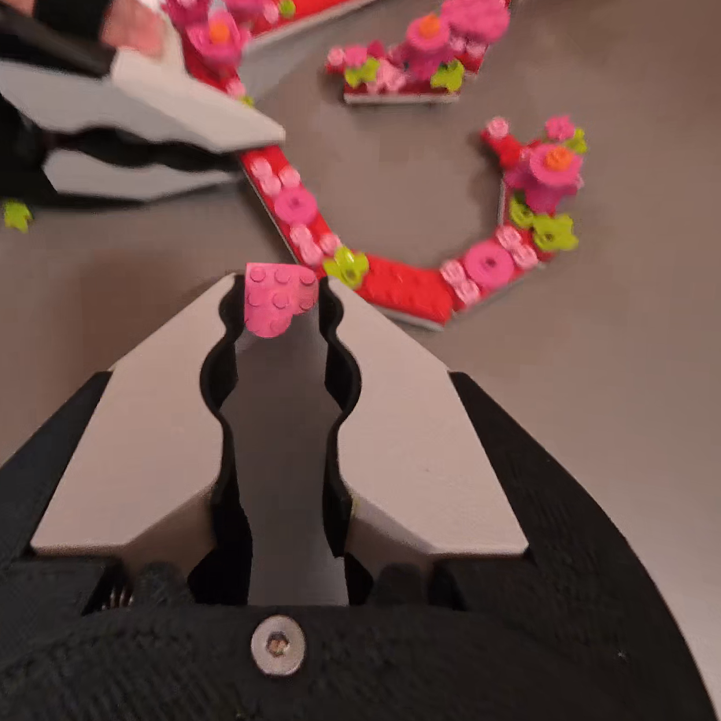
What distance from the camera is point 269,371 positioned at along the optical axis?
0.589ft

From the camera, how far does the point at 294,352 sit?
0.593 feet

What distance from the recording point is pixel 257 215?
194 millimetres

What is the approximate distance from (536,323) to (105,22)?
0.190 m

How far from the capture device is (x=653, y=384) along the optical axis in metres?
0.175

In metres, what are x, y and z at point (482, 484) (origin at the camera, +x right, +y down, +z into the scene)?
(0.018, 0.019, 0.078)

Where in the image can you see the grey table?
(88, 368)

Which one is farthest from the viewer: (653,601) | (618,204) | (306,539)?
(618,204)

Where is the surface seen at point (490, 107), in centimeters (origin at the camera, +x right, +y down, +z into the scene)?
(5.3, -10.8, 20.1)

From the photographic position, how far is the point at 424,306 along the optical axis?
0.164 meters

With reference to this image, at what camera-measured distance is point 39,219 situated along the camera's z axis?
19.8cm

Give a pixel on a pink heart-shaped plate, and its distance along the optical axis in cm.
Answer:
(278,296), 14.3 cm

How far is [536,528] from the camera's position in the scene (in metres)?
0.073

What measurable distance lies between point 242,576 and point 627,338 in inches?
6.14

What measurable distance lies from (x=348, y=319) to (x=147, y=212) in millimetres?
140

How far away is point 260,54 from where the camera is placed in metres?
0.214

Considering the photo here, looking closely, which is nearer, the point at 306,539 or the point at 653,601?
the point at 653,601

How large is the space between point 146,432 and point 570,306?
0.155 meters

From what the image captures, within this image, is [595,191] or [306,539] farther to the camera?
[595,191]
